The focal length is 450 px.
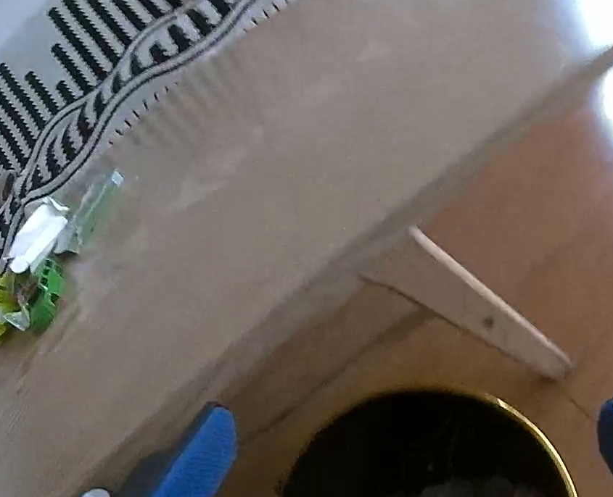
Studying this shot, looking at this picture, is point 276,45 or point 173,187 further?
point 276,45

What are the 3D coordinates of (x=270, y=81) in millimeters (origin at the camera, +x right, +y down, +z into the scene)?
(-36, -142, 364)

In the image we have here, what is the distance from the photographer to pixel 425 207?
0.584ft

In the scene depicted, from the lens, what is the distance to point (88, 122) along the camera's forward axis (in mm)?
1027

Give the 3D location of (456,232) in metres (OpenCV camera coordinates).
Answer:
(0.259, -0.029, 0.741)

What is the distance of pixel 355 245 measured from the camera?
0.178 meters

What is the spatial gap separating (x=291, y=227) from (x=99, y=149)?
1.022 metres

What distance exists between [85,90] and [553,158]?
1472 millimetres

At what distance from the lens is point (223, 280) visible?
0.213m

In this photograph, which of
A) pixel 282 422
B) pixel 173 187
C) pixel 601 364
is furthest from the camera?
pixel 282 422

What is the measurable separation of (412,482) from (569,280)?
1.257ft

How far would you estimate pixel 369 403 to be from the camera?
338 mm

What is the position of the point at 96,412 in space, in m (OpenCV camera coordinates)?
(-0.122, 0.086, 0.217)

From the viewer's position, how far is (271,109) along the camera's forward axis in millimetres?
316

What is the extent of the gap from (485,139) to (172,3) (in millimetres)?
1559

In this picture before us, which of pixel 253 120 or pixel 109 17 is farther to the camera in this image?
pixel 109 17

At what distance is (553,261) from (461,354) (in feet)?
0.675

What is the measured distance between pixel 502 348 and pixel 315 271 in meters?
0.318

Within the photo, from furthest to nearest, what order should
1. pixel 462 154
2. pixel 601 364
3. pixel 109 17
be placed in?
pixel 109 17 > pixel 601 364 > pixel 462 154

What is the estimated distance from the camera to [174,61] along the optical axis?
101.4cm

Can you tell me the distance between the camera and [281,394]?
69.8 cm

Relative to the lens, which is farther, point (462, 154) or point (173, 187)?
point (173, 187)

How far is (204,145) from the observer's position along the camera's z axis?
0.351m
